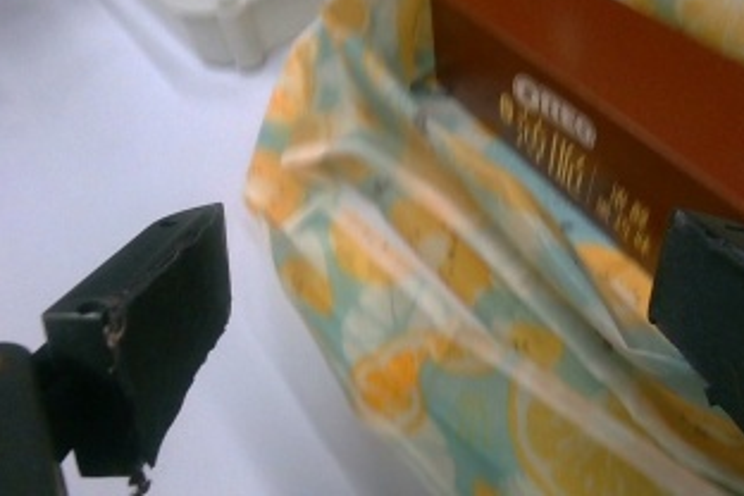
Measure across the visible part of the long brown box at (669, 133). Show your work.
Physical size ≈ 6.8 cm
Endpoints: (617, 236), (712, 52)
Size in pixels = √((712 − 617)² + (236 − 52)²) = 207 px
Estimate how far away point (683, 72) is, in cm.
16.7
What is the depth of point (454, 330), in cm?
15.8
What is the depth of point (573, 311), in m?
0.153
